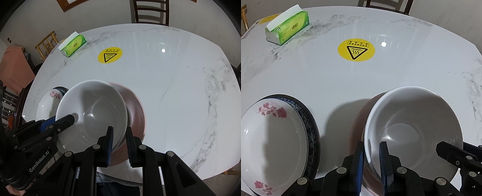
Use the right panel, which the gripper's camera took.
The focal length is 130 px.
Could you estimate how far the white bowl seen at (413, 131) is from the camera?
16 centimetres.

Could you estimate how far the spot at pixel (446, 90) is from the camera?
30 centimetres.

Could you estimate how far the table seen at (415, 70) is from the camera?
32 centimetres.

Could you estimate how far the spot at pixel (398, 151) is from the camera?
16 centimetres.

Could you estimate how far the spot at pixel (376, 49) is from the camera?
34 centimetres.

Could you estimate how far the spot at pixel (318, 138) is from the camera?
19 centimetres.

